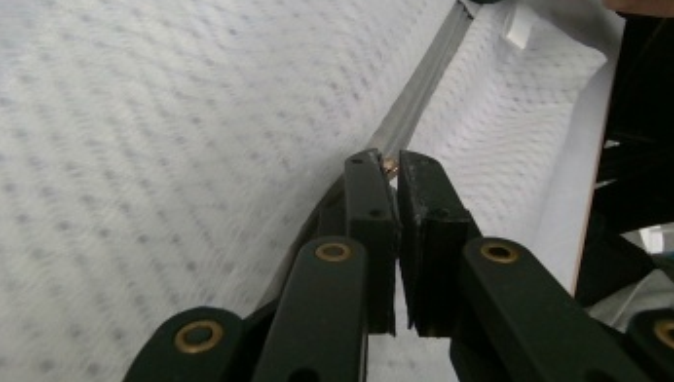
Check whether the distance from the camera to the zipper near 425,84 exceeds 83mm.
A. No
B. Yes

B

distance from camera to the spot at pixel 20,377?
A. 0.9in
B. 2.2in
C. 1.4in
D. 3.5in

D

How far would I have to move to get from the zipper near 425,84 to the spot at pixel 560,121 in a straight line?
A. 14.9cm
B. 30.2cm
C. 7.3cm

C

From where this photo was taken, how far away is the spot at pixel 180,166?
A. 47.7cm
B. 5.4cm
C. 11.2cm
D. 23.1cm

C

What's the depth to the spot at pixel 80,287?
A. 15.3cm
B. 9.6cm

B

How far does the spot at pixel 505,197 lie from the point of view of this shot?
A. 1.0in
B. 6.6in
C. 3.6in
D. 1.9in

B

